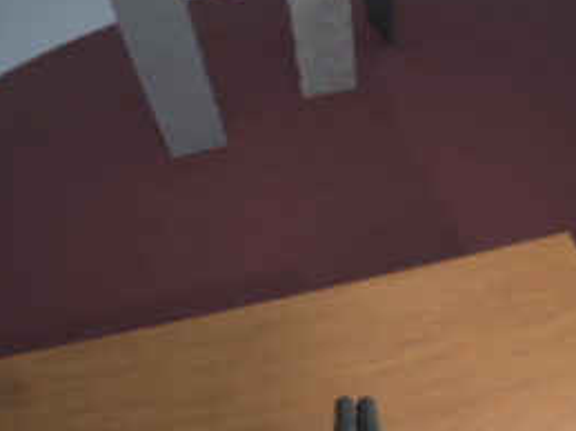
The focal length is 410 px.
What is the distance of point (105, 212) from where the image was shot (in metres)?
1.73

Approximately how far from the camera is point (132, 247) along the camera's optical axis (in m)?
1.54

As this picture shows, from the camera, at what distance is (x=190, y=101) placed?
1683 mm

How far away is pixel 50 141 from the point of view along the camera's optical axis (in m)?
2.35

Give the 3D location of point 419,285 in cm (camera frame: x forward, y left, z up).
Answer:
(37.9, -12.7, -6.7)

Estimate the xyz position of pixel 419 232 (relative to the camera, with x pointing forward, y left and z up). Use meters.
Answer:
(1.354, -0.446, -0.052)

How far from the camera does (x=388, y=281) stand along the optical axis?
0.39m

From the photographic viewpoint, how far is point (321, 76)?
196.7 cm

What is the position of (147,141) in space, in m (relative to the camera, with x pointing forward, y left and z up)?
(2.045, 0.727, 0.396)

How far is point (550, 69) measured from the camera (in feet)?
6.64

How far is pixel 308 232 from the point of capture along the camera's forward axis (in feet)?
4.71

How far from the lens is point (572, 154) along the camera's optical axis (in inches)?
59.44
